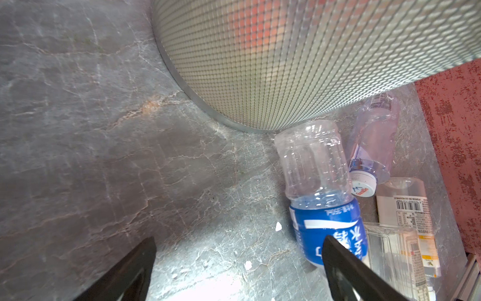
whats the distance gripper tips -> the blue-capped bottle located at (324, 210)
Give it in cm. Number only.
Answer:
9.0
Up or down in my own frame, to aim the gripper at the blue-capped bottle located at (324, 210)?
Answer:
down
